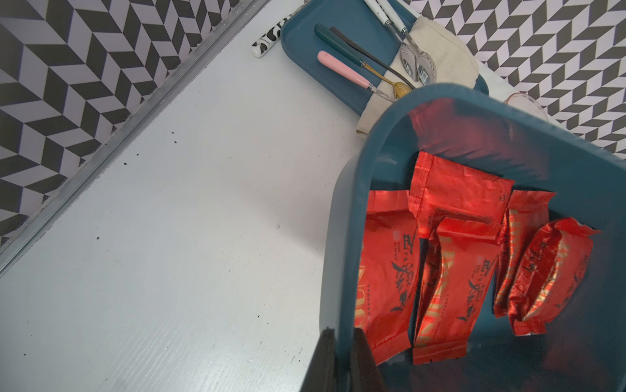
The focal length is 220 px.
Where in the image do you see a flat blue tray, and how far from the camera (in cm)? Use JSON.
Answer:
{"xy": [297, 37], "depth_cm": 34.6}

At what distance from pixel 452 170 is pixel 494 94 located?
40.2 centimetres

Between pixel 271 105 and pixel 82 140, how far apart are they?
220 mm

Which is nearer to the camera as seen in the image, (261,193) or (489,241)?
(489,241)

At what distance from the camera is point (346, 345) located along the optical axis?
7.4 cm

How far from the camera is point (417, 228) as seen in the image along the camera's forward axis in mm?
155

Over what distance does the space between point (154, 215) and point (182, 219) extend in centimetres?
3.2

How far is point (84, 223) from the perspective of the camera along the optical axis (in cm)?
24.3

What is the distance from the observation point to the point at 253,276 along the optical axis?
26.1 centimetres

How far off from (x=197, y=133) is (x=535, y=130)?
33.0cm

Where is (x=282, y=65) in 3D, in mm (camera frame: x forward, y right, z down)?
(336, -60, -196)

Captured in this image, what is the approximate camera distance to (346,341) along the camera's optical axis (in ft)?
0.242

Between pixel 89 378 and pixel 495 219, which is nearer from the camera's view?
pixel 495 219

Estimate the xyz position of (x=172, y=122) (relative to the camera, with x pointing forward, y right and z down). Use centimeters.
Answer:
(28.7, -19.7, -9.6)

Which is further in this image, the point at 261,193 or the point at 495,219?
the point at 261,193

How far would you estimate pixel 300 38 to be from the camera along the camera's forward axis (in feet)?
1.137

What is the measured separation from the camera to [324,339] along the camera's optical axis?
0.082 m

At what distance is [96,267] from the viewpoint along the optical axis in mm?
235
